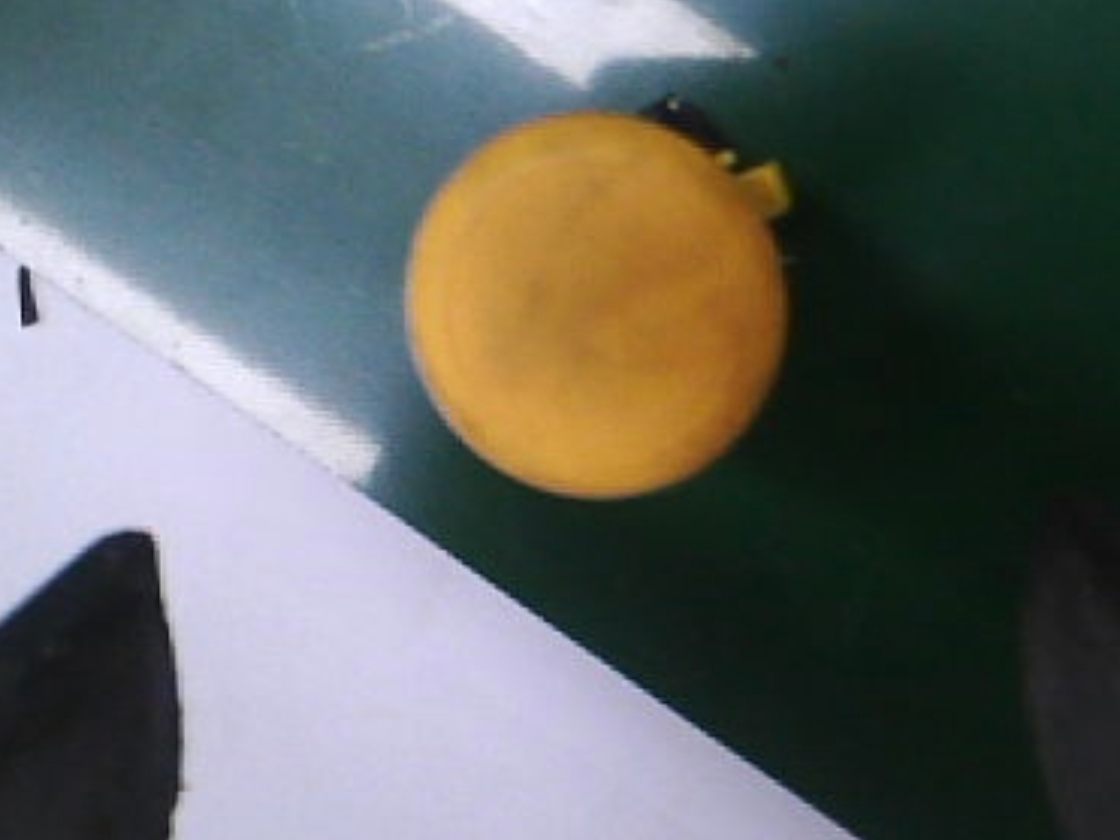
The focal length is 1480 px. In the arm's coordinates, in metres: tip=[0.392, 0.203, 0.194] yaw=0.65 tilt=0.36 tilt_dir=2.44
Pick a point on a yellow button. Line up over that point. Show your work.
Yellow button: at (599, 306)
Spot straight below the gripper: (671, 441)
Gap right in the picture ≈ -0.004 m
Gap up in the picture ≈ 0.024 m
Picture right, in the arm's axes = (cos(yaw), sin(yaw)) = (cos(0.65), sin(0.65)) = (0.796, 0.605)
Picture up, in the arm's axes = (-sin(yaw), cos(yaw)) = (-0.605, 0.796)
Move = gap right × picture right + gap up × picture up = -0.004 × (0.796, 0.605) + 0.024 × (-0.605, 0.796) = (-0.018, 0.017) m
Target = tip + move = (0.392, 0.203) + (-0.018, 0.017) = (0.374, 0.220) m
Length of the move = √((-0.018)² + 0.017²) = 0.025 m
Already lined up (within 0.02 m)? 0.025 ≥ 0.02, so no
